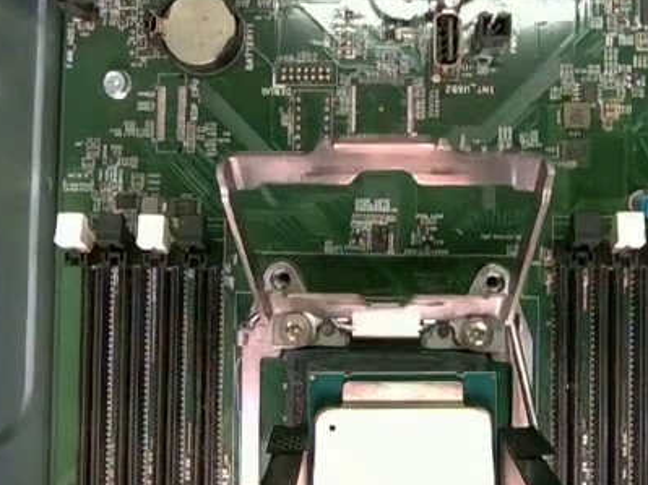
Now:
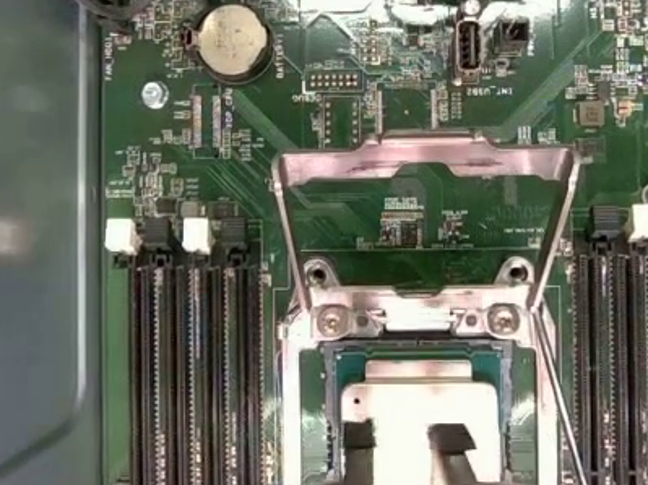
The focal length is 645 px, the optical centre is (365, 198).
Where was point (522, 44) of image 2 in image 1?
[504, 40]
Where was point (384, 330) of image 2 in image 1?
[350, 339]
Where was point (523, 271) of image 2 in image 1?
[500, 281]
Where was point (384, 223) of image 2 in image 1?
[354, 225]
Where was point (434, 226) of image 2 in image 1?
[407, 230]
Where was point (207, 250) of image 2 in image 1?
[163, 249]
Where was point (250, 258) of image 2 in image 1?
[210, 259]
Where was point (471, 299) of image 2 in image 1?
[443, 309]
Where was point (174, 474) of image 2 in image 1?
out of view
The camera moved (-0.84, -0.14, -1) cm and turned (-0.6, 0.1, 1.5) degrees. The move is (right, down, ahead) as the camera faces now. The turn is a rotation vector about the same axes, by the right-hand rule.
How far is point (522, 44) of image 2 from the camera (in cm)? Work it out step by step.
Match in image 1: (504, 40)
Lens distortion: small
With the camera's turn undone = (504, 40) rotated by (0.6, -0.1, -1.5) degrees = (499, 29)
Parallax in x = 499 - 522 = -23 px
Pixels from centre = 499 - 365 = 134 px
Depth = (focal length × move right - pixels from centre × move ahead) / parallax = (645 × (-0.84) - 134 × (-1)) / (-23) = (-541.8 - (-134)) / (-23) = -407.8 / (-23) = 17.7 cm
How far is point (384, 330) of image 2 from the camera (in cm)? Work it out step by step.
Match in image 1: (350, 339)
Lens distortion: small
With the camera's turn undone = (350, 339) rotated by (0.6, -0.1, -1.5) degrees = (353, 332)
Parallax in x = 353 - 384 = -31 px
Pixels from centre = 353 - 365 = -12 px
Depth = (focal length × move right - pixels from centre × move ahead) / parallax = (645 × (-0.84) - (-12) × (-1)) / (-31) = (-541.8 - 12) / (-31) = -553.8 / (-31) = 17.9 cm
